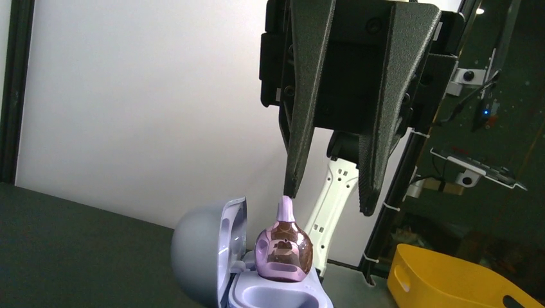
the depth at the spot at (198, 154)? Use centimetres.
71.7 centimetres.
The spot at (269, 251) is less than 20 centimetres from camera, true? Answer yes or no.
Yes.
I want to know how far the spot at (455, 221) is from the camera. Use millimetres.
788 millimetres.
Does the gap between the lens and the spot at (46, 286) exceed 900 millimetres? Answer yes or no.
No.
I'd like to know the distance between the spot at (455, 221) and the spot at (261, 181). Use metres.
0.564 metres.
